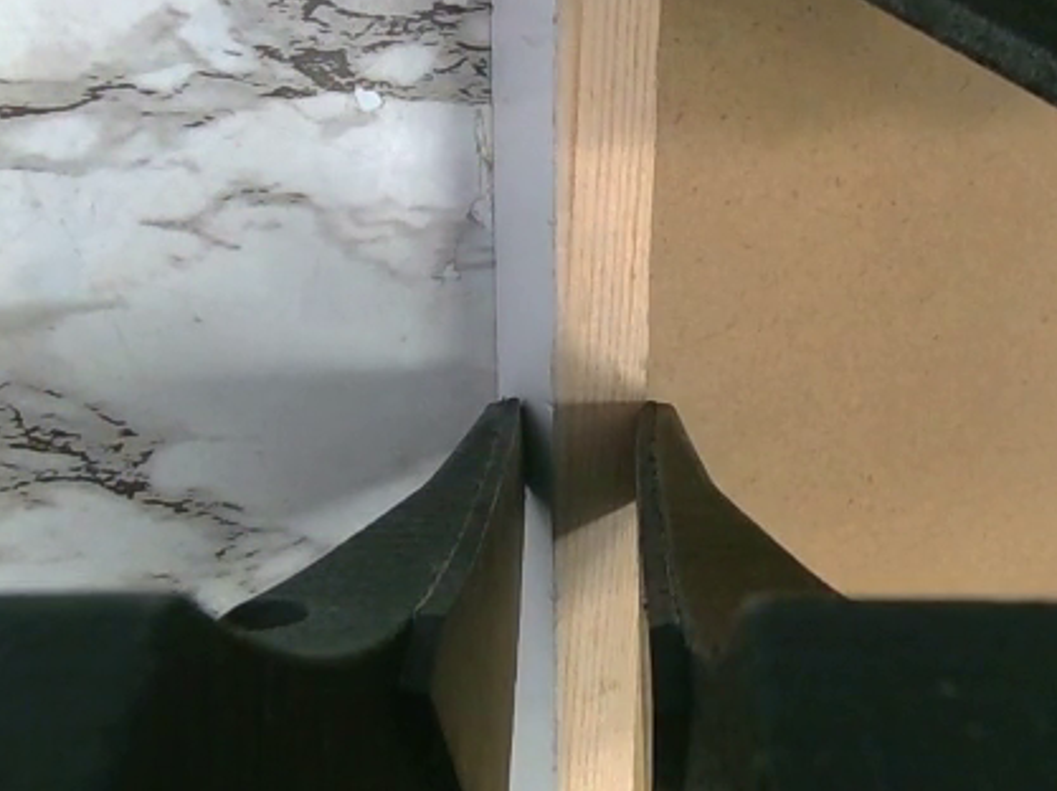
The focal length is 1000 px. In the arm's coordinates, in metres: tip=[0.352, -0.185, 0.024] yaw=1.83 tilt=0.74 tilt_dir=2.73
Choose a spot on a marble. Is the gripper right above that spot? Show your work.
Marble: at (153, 252)
Where the gripper would land: (582, 427)
Offset right in the image ≈ -0.055 m
Offset up in the image ≈ 0.031 m
Image right, in the arm's axes = (cos(yaw), sin(yaw)) = (cos(1.83), sin(1.83)) = (-0.256, 0.967)
Image up, in the arm's axes = (-sin(yaw), cos(yaw)) = (-0.967, -0.256)
Move = offset right · image right + offset up · image up = -0.055 · (-0.256, 0.967) + 0.031 · (-0.967, -0.256) = (-0.016, -0.061) m
New position = tip + move = (0.352, -0.185) + (-0.016, -0.061) = (0.336, -0.246) m
Distance to move = √((-0.016)² + (-0.061)²) = 0.063 m
Lined up (within 0.02 m)? 0.063 ≥ 0.02, so no
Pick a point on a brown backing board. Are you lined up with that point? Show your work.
Brown backing board: at (982, 358)
Where the gripper would land: (582, 427)
Offset right in the image ≈ 0.088 m
Offset up in the image ≈ -0.007 m (measured in the arm's xy plane; from this camera angle, the point appears above the landing spot)
Image right, in the arm's axes = (cos(yaw), sin(yaw)) = (cos(1.83), sin(1.83)) = (-0.256, 0.967)
Image up, in the arm's axes = (-sin(yaw), cos(yaw)) = (-0.967, -0.256)
Move = offset right · image right + offset up · image up = 0.088 · (-0.256, 0.967) + (-0.007) · (-0.967, -0.256) = (-0.016, 0.087) m
New position = tip + move = (0.352, -0.185) + (-0.016, 0.087) = (0.336, -0.098) m
Distance to move = √((-0.016)² + 0.087²) = 0.088 m
Lined up (within 0.02 m)? 0.088 ≥ 0.02, so no
